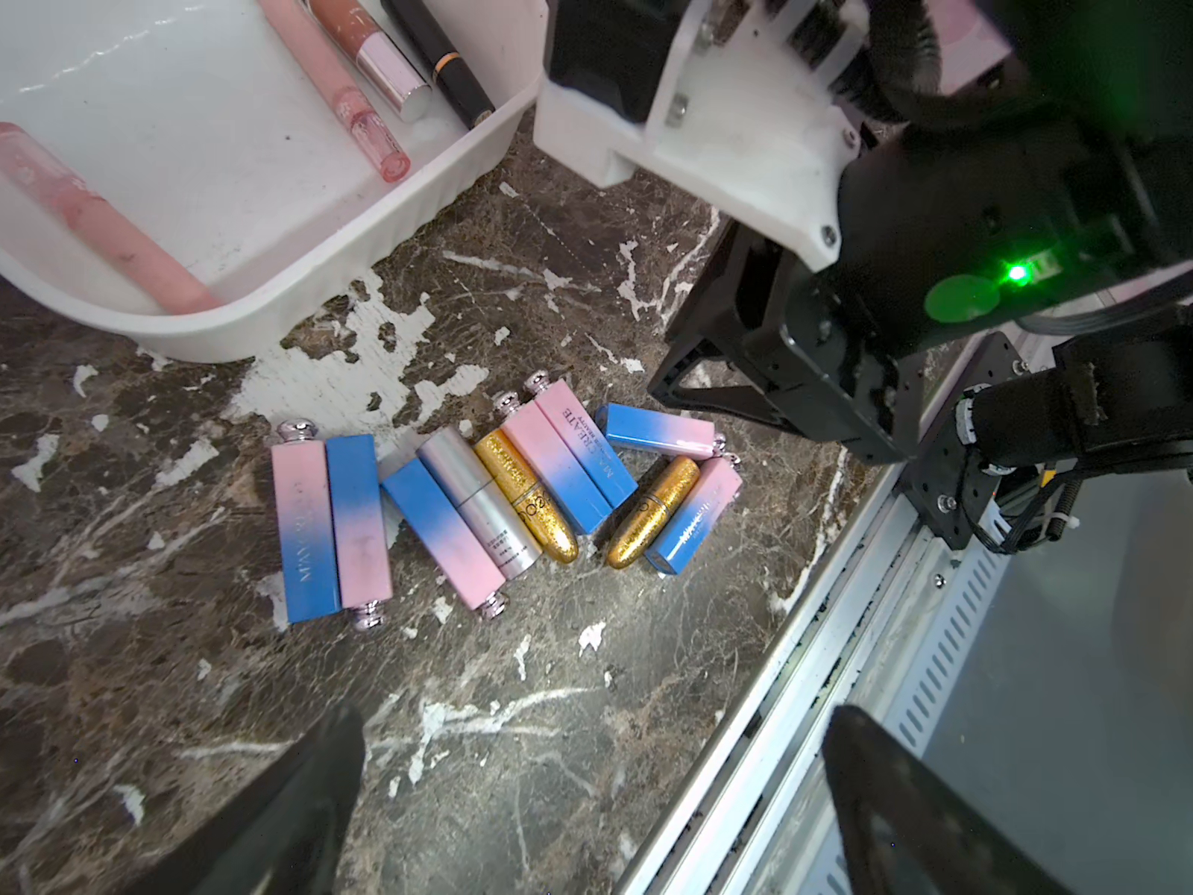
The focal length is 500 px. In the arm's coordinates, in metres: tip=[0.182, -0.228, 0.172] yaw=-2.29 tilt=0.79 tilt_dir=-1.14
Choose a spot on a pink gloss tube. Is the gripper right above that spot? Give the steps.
Pink gloss tube: at (42, 175)
Going straight down, the gripper lands at: (465, 636)
Gap right in the image ≈ -0.182 m
Gap up in the image ≈ 0.176 m
Image right, in the arm's axes = (cos(yaw), sin(yaw)) = (cos(-2.29), sin(-2.29)) = (-0.659, -0.752)
Image up, in the arm's axes = (-sin(yaw), cos(yaw)) = (0.752, -0.659)
Move = gap right × image right + gap up × image up = -0.182 × (-0.659, -0.752) + 0.176 × (0.752, -0.659) = (0.252, 0.021) m
Target = tip + move = (0.182, -0.228) + (0.252, 0.021) = (0.434, -0.207) m
Distance to move = √(0.252² + 0.021²) = 0.253 m
Lined up (within 0.02 m)? 0.253 ≥ 0.02, so no
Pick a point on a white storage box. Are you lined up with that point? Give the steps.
White storage box: at (166, 95)
Going straight down, the gripper lands at: (465, 636)
Gap right in the image ≈ -0.151 m
Gap up in the image ≈ 0.232 m
Image right, in the arm's axes = (cos(yaw), sin(yaw)) = (cos(-2.29), sin(-2.29)) = (-0.659, -0.752)
Image up, in the arm's axes = (-sin(yaw), cos(yaw)) = (0.752, -0.659)
Move = gap right × image right + gap up × image up = -0.151 × (-0.659, -0.752) + 0.232 × (0.752, -0.659) = (0.274, -0.039) m
Target = tip + move = (0.182, -0.228) + (0.274, -0.039) = (0.456, -0.267) m
Distance to move = √(0.274² + (-0.039)²) = 0.277 m
Lined up (within 0.02 m)? 0.277 ≥ 0.02, so no
